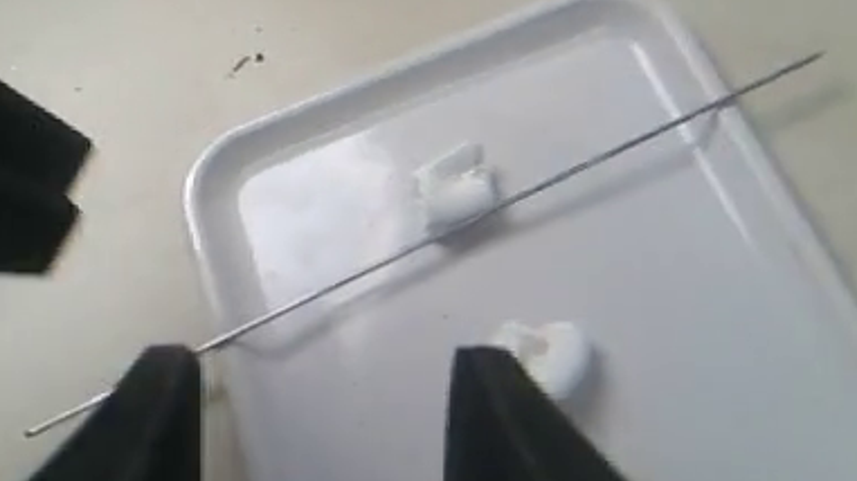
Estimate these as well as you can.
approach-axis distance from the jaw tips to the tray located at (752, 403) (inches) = 7
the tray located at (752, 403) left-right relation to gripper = right
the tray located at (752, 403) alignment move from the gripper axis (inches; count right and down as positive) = [5, 5]
